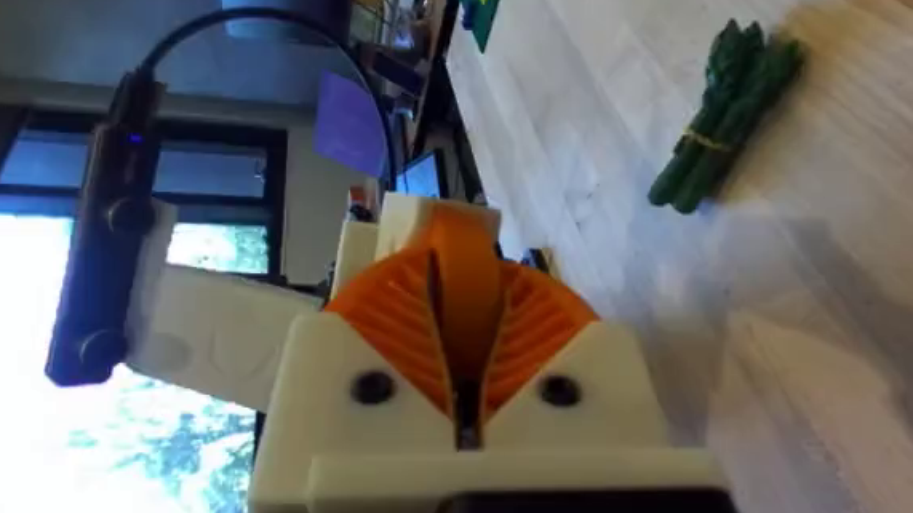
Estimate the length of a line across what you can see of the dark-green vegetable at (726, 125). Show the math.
Physical span ≈ 9.0 cm
Edges: (688, 213), (765, 37)
Apparent span = sqrt((765 - 688)^2 + (213 - 37)^2) = 192 px
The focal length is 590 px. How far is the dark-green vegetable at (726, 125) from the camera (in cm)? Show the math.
Depth = focal length * physical span / apparent span = 590 * 9.0 / 192 = 27.7 cm
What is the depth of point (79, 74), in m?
2.909
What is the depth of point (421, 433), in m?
0.125
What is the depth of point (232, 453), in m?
2.410
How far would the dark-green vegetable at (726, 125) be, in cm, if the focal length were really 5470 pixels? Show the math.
Depth = focal length * physical span / apparent span = 5470 * 9.0 / 192 = 256.4 cm
